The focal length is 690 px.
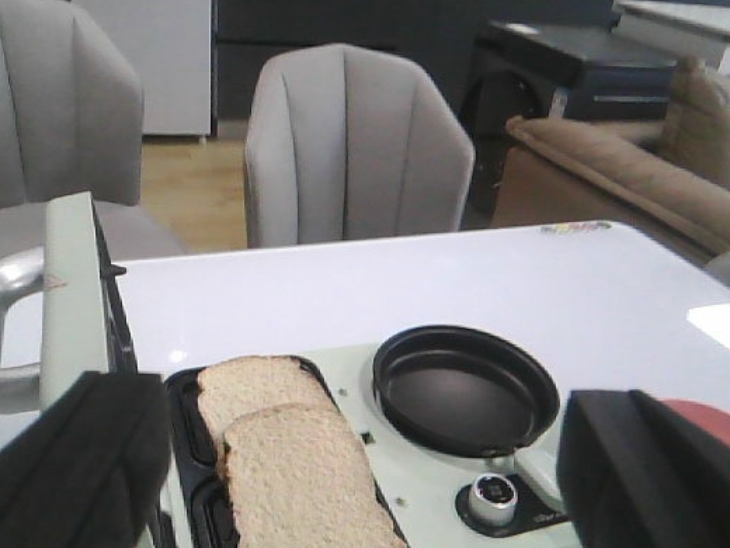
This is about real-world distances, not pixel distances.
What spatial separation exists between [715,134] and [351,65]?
1.03 metres

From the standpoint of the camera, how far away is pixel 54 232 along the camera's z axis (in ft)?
1.40

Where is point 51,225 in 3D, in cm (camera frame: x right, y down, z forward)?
(-19.7, -3.0, 43.6)

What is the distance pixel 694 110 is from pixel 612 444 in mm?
1975

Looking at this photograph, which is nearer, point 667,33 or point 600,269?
point 600,269

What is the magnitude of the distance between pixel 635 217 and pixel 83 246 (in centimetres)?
144.6

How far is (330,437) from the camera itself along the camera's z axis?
0.51m

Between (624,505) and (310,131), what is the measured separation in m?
1.34

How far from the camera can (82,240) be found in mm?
416

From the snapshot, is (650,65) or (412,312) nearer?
(412,312)

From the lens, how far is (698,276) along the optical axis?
1.02 m

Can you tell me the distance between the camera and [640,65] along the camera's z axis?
6.899 feet

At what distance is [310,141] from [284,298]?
0.63 meters

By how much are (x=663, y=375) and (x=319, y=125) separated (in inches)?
33.38

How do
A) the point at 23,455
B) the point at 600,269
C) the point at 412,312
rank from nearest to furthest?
1. the point at 23,455
2. the point at 412,312
3. the point at 600,269

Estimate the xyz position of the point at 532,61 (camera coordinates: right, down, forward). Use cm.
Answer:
(53.2, -67.4, 218.2)

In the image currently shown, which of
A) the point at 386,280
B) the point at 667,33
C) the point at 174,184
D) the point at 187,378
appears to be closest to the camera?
the point at 187,378

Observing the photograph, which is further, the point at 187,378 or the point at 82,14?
the point at 82,14

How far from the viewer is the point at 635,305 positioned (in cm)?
91.9

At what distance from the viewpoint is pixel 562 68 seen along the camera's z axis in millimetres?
2069

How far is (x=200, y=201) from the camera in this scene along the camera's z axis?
2869mm

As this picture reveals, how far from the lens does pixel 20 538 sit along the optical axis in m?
0.07

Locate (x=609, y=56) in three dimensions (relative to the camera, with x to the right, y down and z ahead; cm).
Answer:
(75.4, -66.8, 212.3)
